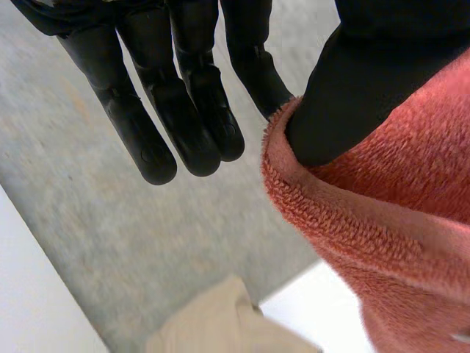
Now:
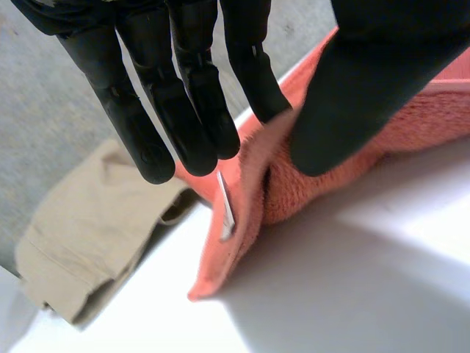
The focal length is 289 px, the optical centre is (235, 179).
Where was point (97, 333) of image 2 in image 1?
out of view
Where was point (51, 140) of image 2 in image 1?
[175, 251]
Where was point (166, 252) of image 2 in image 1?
out of view
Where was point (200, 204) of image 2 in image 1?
out of view
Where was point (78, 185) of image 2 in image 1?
[214, 325]
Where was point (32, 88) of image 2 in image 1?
[172, 208]
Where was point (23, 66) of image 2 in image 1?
[171, 191]
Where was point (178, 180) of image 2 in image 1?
[307, 349]
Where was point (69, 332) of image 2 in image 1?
out of view
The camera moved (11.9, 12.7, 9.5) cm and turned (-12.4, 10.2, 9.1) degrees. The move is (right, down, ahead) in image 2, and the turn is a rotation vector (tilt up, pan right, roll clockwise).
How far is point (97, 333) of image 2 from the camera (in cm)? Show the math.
Match in image 1: out of view, so can't triangulate
Estimated depth ~ 26.2 cm
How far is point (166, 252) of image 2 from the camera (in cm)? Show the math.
Match in image 1: out of view, so can't triangulate
Estimated depth ~ 29.8 cm
